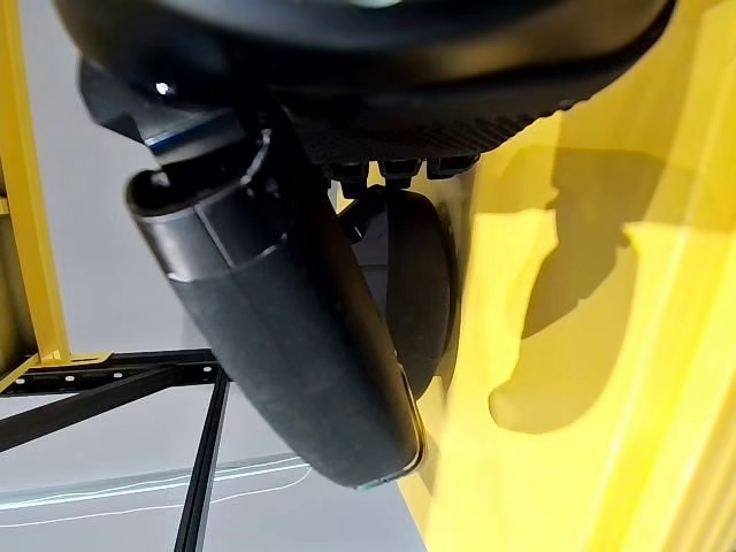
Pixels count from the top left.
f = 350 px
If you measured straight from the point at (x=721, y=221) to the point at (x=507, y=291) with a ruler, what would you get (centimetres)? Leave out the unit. 7.8
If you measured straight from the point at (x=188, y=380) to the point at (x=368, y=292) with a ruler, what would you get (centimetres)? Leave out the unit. 62.2
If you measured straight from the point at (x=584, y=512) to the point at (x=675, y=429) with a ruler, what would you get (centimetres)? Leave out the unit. 4.9
